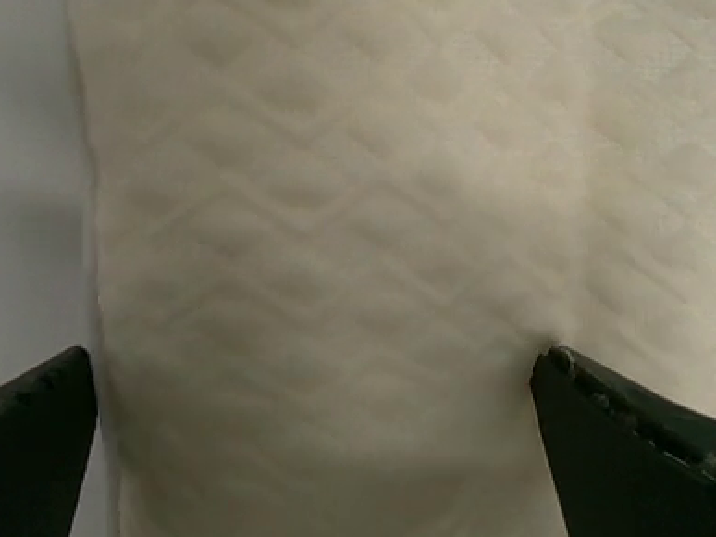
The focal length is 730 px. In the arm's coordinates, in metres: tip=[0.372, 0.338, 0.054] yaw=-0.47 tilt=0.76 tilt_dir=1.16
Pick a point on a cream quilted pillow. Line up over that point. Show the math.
Cream quilted pillow: at (335, 134)
Going straight down, the gripper lands at: (315, 363)
Error right in the image ≈ 0.005 m
Error up in the image ≈ 0.045 m
Image right, in the arm's axes = (cos(yaw), sin(yaw)) = (cos(-0.47), sin(-0.47)) = (0.892, -0.453)
Image up, in the arm's axes = (-sin(yaw), cos(yaw)) = (0.453, 0.892)
Move = error right × image right + error up × image up = 0.005 × (0.892, -0.453) + 0.045 × (0.453, 0.892) = (0.025, 0.038) m
Target = tip + move = (0.372, 0.338) + (0.025, 0.038) = (0.397, 0.376) m
Distance to move = √(0.025² + 0.038²) = 0.045 m
Lined up before moving (within 0.02 m)? 0.045 ≥ 0.02, so no
